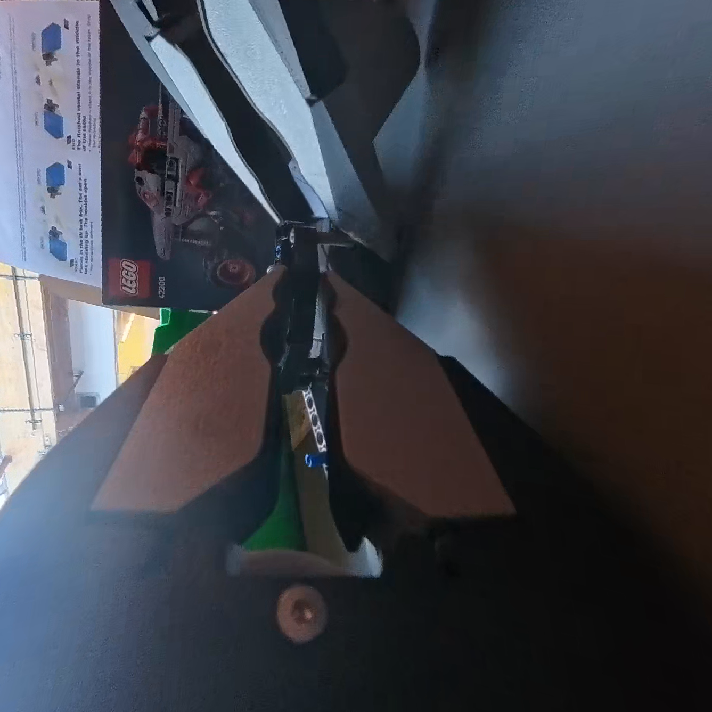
| the black set box at pixel (181,190) depth from viewpoint | 28.9 cm |
| 3D dist the black set box at pixel (181,190) to the white printed sheet at pixel (10,136) | 31.7 cm |
| greater camera distance (the white printed sheet at pixel (10,136), the surface at (696,469)) | the white printed sheet at pixel (10,136) |
| depth to the surface at (534,421) | 9.9 cm |
